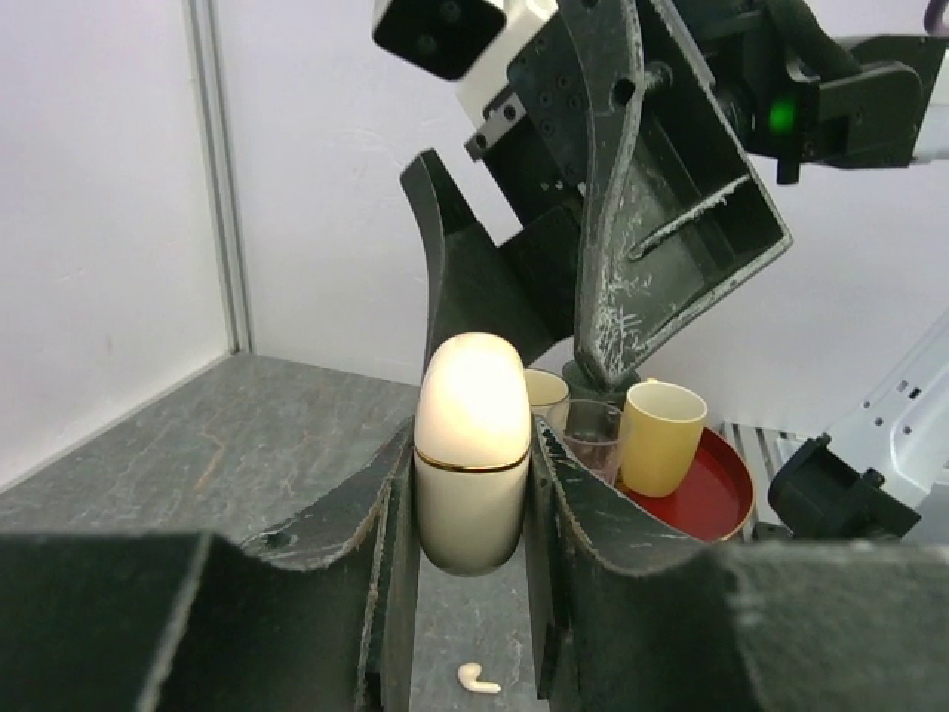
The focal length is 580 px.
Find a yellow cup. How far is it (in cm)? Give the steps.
Location: (668, 414)
Edge pixels: (643, 495), (671, 384)
Span in pixels = √((671 − 643)² + (495 − 384)²) = 114 px
Actual span ≈ 12.0 cm
Depth = focal length × actual span ÷ span in pixels = 580 × 12.0 ÷ 114 = 61.1 cm
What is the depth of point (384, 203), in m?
0.77
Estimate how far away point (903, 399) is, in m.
0.40
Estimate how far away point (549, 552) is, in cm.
8.9
